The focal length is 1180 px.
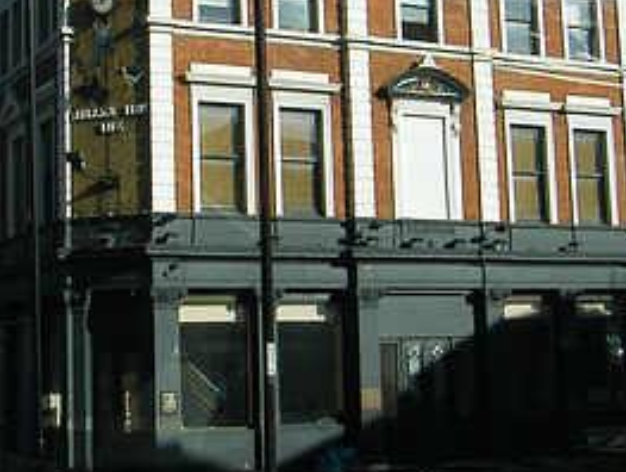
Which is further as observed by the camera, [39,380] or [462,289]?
[462,289]

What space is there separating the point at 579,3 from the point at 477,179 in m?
6.05

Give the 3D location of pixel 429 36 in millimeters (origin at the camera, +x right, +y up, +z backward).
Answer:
(2831, 4869, -29088)

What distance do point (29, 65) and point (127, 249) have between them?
16.6ft

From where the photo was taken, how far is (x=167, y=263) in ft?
82.6

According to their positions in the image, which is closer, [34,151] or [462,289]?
[34,151]

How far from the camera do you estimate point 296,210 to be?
88.8 ft

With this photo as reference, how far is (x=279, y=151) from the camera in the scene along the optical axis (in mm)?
26933

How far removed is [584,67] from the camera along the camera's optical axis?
102ft

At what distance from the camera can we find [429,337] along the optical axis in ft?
93.2

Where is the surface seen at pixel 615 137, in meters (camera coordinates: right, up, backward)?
(7.84, 2.60, -31.71)

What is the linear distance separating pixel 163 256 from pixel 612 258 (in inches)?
483

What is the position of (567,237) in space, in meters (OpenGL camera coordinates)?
(6.34, -0.01, -30.47)

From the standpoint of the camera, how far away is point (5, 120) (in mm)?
30975

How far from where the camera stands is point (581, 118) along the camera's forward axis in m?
31.3

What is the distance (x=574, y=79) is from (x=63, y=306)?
14380 millimetres

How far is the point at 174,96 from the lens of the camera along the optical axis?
2591cm

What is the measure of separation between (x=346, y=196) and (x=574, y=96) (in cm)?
744

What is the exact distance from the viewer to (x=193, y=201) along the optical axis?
25.9 m

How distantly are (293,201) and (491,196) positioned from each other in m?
5.22

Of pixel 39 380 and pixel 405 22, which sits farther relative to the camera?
pixel 405 22
